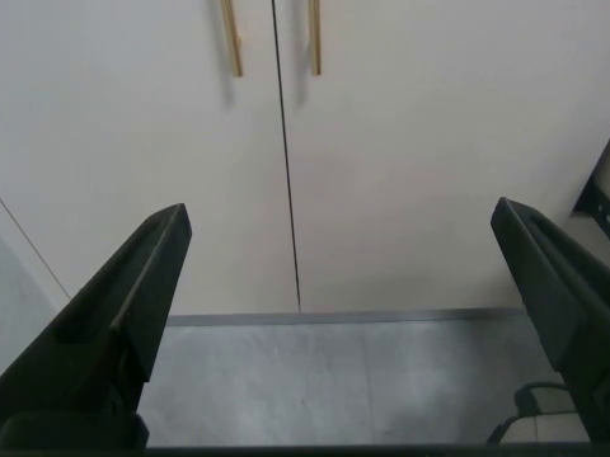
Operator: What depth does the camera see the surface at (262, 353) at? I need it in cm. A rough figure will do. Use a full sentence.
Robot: The z-distance from the camera to the surface at (262, 353) is 81 cm.
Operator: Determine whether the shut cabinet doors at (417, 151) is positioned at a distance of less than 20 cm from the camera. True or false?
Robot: false
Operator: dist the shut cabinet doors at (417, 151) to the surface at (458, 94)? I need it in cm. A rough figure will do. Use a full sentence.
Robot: The distance of the shut cabinet doors at (417, 151) from the surface at (458, 94) is about 8 cm.
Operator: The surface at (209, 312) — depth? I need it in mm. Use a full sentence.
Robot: In camera coordinates, the surface at (209, 312) has a depth of 734 mm.
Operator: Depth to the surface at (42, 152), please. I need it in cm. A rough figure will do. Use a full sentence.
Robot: The distance between the lens and the surface at (42, 152) is 49 cm.
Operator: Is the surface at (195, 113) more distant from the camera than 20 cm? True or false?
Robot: true
